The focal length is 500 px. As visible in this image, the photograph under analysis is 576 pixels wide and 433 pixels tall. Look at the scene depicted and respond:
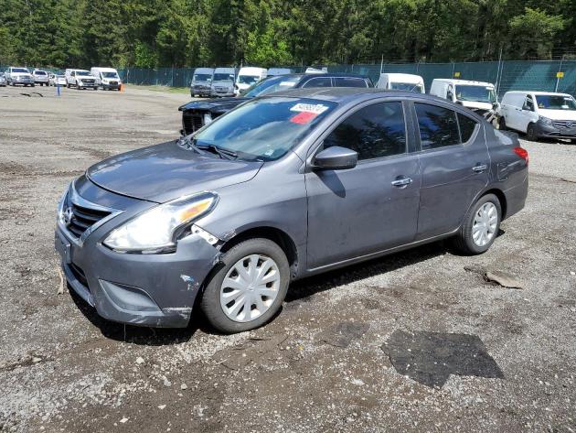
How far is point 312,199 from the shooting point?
3735mm

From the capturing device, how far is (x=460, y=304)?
428 cm

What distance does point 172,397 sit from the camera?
2864 millimetres

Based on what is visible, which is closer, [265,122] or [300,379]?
[300,379]

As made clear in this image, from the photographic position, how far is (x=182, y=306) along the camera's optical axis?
10.6ft

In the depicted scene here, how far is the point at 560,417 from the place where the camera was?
9.29 feet

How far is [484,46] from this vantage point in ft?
134

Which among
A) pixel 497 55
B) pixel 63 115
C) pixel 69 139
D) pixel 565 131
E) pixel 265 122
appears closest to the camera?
pixel 265 122

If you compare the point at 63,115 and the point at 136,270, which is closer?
the point at 136,270

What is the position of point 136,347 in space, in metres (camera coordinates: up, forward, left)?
(-0.88, 3.36, 1.02)

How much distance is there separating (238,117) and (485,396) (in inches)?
121

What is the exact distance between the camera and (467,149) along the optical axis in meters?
5.03

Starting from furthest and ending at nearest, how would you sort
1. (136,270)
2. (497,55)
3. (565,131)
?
(497,55), (565,131), (136,270)

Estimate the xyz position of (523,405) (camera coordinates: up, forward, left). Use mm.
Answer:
(-1113, 2932, -1385)

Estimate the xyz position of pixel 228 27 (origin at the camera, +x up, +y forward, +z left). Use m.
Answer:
(25.63, 68.01, 8.15)

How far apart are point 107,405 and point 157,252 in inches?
36.0

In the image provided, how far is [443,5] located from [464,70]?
707 inches

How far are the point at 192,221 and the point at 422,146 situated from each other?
2.44 meters

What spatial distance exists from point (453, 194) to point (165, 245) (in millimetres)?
2979

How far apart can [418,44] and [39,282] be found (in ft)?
166

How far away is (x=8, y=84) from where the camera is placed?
5229 centimetres

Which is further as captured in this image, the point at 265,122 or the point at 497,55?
the point at 497,55

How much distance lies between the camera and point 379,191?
164 inches
